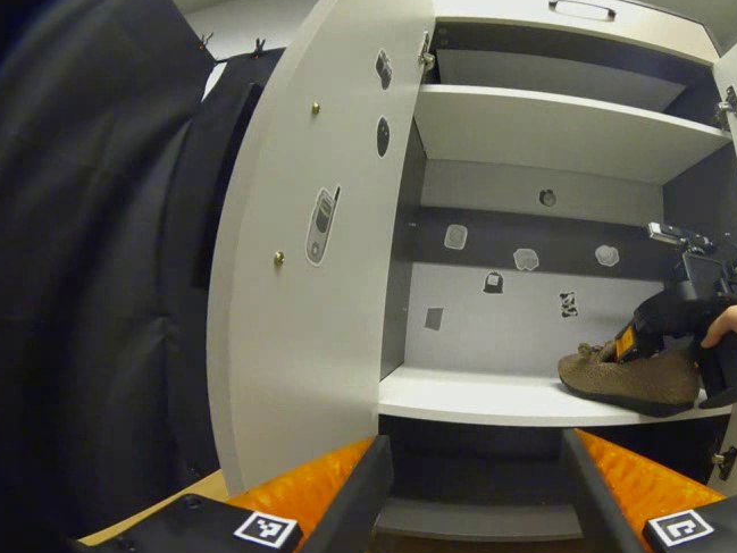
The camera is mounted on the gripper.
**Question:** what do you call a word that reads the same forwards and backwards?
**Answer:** a word like that is called a palindrome.

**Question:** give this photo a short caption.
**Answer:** a gripper reaches for a brown shoe inside an open white cabinet dotted with stickers.

**Question:** Which one is more in the foreground, pixel <197, 99> or pixel <558, 520>?
**Answer:** Pixel <558, 520>

**Question:** Give me the range from the camera to the fuzzy brown shoe at pixel <641, 384>.
**Answer:** 0.292 m

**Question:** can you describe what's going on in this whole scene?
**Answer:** an open white cabinet with grey stickers on its door and back panel fills most of the view, and black fabric hangs on the left. on the right, a hand-held black gripper is at a brown shoe on a shelf. two more gripper fingers with orange pads and square markers poke in from the bottom.

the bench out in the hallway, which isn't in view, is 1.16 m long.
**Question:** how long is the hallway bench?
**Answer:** the hallway bench is 1.16 m long.

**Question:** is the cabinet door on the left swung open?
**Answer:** yes, the left door is swung wide open.

